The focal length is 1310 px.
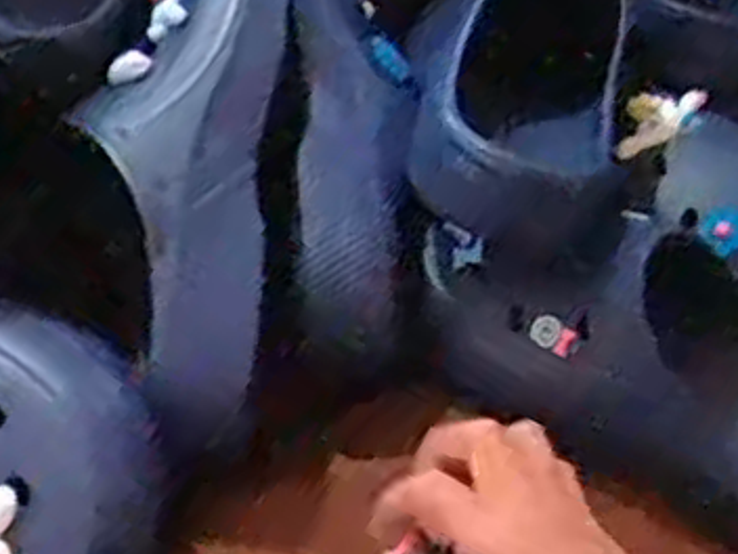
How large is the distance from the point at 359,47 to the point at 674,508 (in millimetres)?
268

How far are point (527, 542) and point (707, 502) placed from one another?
118 millimetres

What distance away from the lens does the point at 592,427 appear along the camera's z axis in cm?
57.5

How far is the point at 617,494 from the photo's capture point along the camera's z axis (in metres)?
0.57

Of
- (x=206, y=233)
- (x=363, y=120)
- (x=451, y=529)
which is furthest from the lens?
(x=363, y=120)

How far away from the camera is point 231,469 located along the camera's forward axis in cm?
55.7

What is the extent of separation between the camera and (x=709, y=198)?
0.66 metres

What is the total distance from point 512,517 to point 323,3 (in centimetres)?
28.5

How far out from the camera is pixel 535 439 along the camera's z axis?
54.3 centimetres

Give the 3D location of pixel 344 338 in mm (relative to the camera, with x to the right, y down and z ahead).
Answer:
(-10, 27, 573)

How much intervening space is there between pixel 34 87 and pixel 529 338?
23.6cm

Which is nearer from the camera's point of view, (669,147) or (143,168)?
(143,168)

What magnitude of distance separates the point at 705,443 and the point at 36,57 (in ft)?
1.08

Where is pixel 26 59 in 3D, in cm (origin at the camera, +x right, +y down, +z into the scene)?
(-14.3, -9.1, 56.3)

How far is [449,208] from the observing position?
56.2 cm

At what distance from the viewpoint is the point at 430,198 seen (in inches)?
22.18

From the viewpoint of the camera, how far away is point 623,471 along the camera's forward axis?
22.65 inches

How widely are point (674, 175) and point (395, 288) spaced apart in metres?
0.18

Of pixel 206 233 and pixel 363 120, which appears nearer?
pixel 206 233

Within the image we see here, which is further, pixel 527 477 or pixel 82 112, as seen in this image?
pixel 82 112

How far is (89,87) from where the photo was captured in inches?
22.96

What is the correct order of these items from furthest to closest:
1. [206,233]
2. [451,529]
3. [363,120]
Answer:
[363,120] > [206,233] > [451,529]

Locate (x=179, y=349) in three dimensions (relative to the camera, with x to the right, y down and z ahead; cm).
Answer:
(-7.9, 3.0, 55.6)
